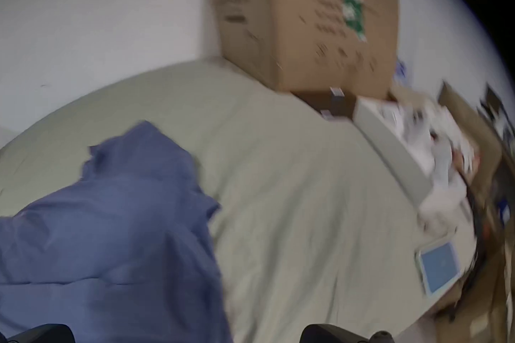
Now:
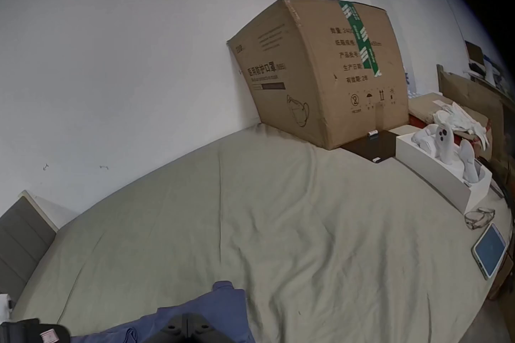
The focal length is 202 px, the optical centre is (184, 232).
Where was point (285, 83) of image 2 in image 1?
[246, 17]
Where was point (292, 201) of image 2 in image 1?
[204, 130]
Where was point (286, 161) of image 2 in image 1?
[220, 92]
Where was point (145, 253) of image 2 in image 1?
[51, 172]
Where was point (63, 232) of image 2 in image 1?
[1, 154]
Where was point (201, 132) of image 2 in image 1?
[153, 55]
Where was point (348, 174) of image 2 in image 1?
[284, 116]
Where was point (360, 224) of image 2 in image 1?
[271, 167]
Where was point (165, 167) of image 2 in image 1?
[106, 87]
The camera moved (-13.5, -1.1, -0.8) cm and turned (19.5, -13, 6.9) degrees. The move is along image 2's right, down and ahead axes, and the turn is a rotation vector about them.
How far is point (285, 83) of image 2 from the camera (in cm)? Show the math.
In image 1: (246, 17)
Lens distortion: too large to triangulate
Depth: about 54.3 cm
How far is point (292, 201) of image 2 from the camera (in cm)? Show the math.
In image 1: (204, 130)
Lens distortion: too large to triangulate
Depth: about 42.4 cm
